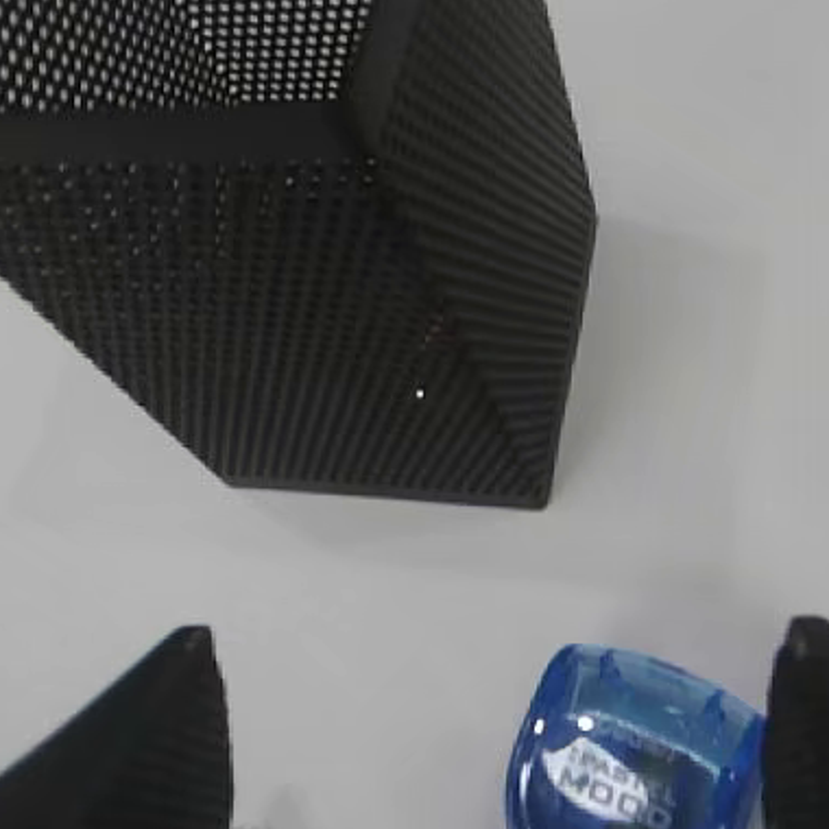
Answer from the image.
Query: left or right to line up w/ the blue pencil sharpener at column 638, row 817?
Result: Right.
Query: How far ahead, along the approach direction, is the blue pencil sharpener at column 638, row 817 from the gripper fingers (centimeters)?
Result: ~2.4 centimeters.
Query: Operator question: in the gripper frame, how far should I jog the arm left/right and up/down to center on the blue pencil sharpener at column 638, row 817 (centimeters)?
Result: Right: 2.3 centimeters, down: 4.8 centimeters.
